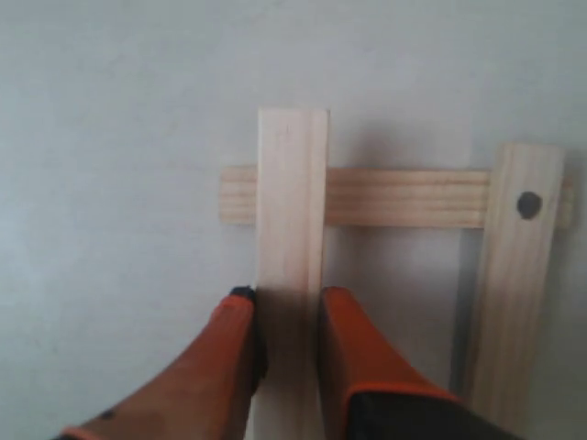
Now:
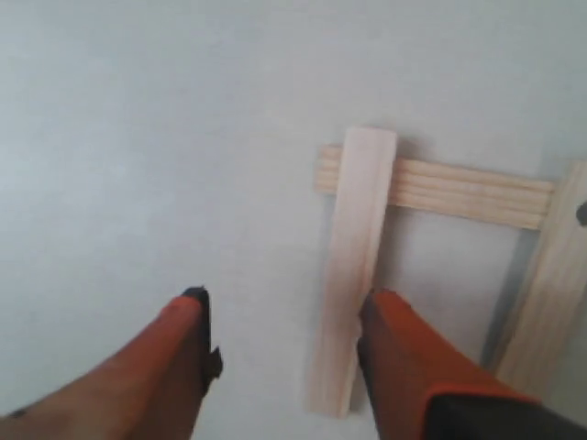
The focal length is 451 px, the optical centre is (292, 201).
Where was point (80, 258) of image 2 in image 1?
out of view
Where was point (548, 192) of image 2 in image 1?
[483, 184]
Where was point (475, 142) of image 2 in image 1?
[398, 140]
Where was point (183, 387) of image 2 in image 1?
on the gripper
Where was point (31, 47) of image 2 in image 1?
out of view
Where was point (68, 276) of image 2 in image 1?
out of view
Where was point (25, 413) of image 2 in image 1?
on the gripper
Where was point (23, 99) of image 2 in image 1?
out of view
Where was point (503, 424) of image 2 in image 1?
on the gripper
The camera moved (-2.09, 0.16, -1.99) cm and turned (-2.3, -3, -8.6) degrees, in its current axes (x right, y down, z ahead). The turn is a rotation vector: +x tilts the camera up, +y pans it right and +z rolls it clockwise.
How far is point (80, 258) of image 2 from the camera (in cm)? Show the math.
In image 1: out of view, so can't triangulate
Estimated depth: about 17.1 cm
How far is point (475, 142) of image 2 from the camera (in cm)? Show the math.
In image 1: (398, 140)
Lens distortion: small
With the camera's turn undone = (398, 140) rotated by (2.3, 3, 8.6) degrees = (433, 139)
Parallax in x = 433 - 475 = -42 px
Pixels from centre = 433 - 292 = 141 px
Depth = (focal length * move right - pixels from centre * move ahead) / parallax = (451 * (-2.09) - 141 * (-1.99)) / (-42) = (-942.59 - (-280.59)) / (-42) = -662 / (-42) = 15.8 cm
